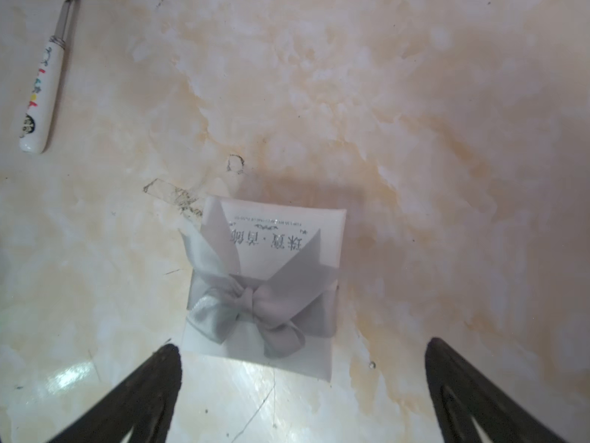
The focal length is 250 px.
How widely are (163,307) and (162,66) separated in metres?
0.164

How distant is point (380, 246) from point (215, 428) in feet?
0.466

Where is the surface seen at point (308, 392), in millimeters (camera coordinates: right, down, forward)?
(8, 93, 149)

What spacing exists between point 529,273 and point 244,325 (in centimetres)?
15.7

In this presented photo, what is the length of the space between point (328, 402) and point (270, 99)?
0.598 feet

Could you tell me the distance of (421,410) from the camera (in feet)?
0.457

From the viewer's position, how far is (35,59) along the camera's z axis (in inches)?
8.26

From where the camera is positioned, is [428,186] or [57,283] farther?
[57,283]

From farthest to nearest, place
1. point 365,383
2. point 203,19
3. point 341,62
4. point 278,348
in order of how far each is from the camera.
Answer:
point 203,19, point 341,62, point 365,383, point 278,348

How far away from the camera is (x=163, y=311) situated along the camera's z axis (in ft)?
0.552

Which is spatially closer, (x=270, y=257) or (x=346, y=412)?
(x=270, y=257)

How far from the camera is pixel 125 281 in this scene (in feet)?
0.573

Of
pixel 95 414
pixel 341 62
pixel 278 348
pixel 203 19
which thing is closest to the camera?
pixel 95 414

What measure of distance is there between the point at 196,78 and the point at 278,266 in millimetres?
150

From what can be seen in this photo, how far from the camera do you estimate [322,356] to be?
0.114 m

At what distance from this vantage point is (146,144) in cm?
18.5

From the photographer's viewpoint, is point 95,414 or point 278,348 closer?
point 95,414

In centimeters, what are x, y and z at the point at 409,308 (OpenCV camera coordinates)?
(6.7, 4.7, 14.6)

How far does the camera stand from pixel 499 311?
13.8 cm

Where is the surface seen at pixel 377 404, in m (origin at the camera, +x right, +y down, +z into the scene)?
(0.047, 0.096, 0.143)

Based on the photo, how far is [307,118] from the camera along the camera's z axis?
0.168 m

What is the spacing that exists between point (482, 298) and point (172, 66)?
0.831 ft

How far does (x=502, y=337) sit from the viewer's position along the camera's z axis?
13.7cm
